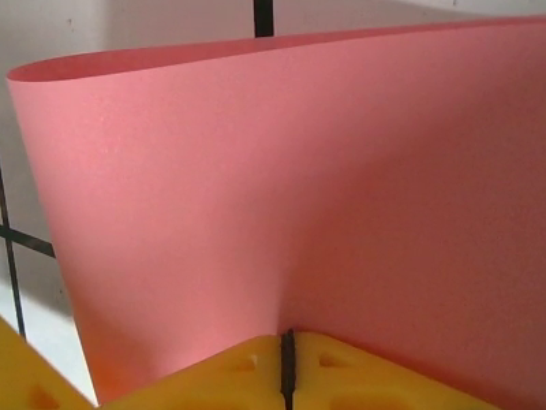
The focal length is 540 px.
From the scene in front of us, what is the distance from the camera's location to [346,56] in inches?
2.73

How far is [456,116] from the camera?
0.07 meters

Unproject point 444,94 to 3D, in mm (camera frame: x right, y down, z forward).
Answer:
(21, -13, 65)

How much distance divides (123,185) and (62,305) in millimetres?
69

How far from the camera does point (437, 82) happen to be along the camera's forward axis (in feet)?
0.21

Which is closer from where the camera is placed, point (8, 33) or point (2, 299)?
point (8, 33)

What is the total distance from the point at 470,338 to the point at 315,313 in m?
0.02

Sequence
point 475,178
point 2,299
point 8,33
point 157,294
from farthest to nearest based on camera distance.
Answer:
point 2,299
point 8,33
point 157,294
point 475,178

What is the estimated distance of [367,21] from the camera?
7.2 cm

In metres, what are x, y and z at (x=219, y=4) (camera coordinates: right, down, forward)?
(-0.009, -0.033, 0.088)

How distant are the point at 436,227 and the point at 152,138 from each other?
0.153 feet

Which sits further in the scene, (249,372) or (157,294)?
(157,294)

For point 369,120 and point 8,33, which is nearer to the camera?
point 369,120

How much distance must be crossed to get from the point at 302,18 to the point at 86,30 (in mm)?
56

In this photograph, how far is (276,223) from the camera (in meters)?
0.08

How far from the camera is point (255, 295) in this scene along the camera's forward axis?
92mm

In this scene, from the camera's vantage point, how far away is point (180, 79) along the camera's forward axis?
0.268 ft

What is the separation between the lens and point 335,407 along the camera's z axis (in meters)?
0.07

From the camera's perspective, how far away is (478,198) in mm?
67

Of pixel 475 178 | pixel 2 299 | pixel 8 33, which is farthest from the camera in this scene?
pixel 2 299

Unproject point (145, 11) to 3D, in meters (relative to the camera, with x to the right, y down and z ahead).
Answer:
(-0.024, -0.036, 0.099)
